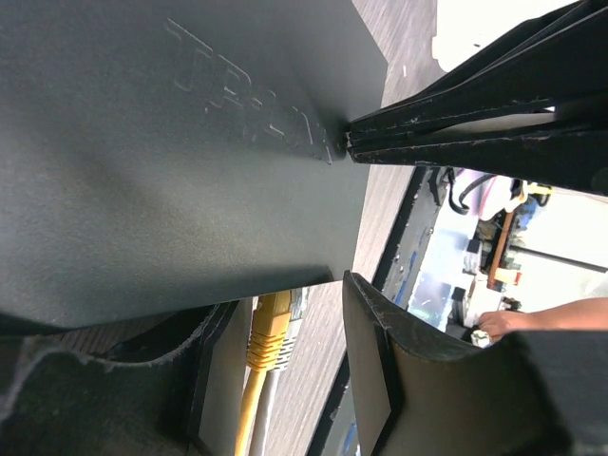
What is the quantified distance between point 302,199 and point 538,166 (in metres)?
0.067

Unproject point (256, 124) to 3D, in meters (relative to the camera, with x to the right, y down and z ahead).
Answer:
(-0.012, -0.026, 0.091)

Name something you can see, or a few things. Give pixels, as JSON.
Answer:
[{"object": "yellow cable plug", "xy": [268, 328]}]

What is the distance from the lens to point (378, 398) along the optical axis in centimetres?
7.9

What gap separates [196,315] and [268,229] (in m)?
0.031

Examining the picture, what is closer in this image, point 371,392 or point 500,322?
point 371,392

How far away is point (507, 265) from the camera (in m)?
3.054

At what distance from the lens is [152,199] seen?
0.231 ft

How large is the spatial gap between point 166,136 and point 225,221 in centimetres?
2.7

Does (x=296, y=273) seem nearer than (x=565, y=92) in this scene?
No

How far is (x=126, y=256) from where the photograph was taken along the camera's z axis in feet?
0.225

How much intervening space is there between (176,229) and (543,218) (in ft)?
13.210

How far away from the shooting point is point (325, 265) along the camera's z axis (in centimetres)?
14.8

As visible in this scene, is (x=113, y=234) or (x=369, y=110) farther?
(x=369, y=110)

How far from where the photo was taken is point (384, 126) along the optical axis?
4.79 inches

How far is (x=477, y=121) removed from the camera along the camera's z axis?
114 millimetres

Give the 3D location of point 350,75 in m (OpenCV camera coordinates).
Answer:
(0.016, -0.054, 0.130)

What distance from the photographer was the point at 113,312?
0.225ft
